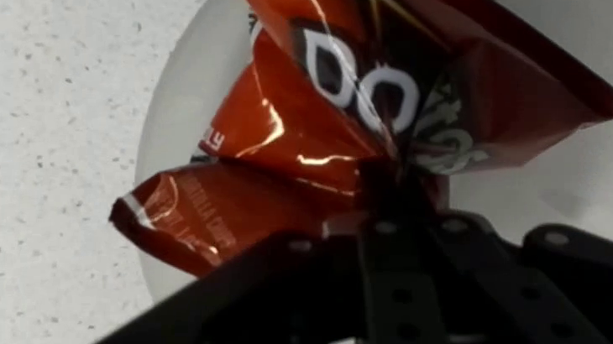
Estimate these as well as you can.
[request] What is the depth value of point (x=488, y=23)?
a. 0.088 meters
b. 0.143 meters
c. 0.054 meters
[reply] b.
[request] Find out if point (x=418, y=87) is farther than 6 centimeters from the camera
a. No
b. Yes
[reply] b.
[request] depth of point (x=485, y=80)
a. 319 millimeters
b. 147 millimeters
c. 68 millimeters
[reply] b.
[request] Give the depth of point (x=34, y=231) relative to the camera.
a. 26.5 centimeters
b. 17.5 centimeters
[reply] a.
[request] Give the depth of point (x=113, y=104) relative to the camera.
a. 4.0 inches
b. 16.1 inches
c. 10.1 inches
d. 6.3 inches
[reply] c.
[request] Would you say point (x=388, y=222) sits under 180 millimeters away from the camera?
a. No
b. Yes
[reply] b.
